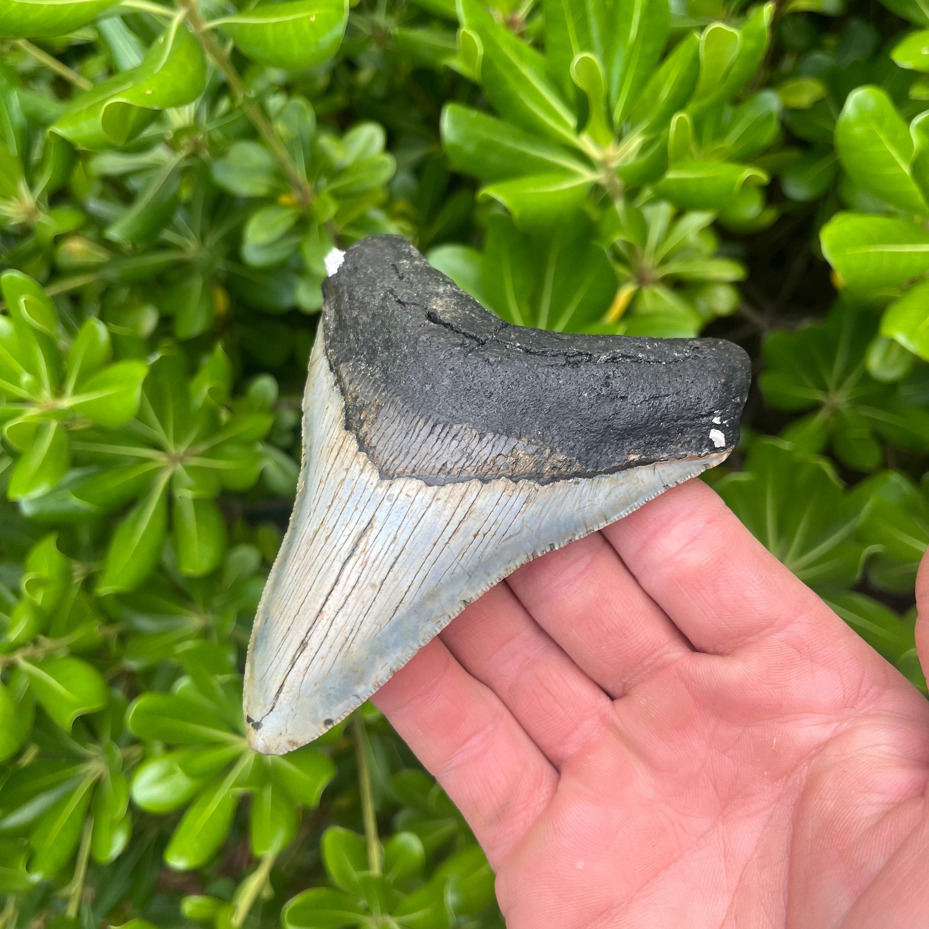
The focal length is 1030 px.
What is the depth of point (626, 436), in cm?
21.4
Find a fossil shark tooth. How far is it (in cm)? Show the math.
Position in the image: (452, 470)
Edges: (248, 656), (716, 340)
Size in pixels = sqrt((716 - 248)^2 + (656 - 340)^2) = 565 px
Physical size ≈ 11.8 cm
Distance from the camera = focal length * physical size / size in pixels = 1030 * 11.8 / 565 = 21.5 cm
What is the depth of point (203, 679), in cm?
24.2
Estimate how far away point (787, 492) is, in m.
0.257
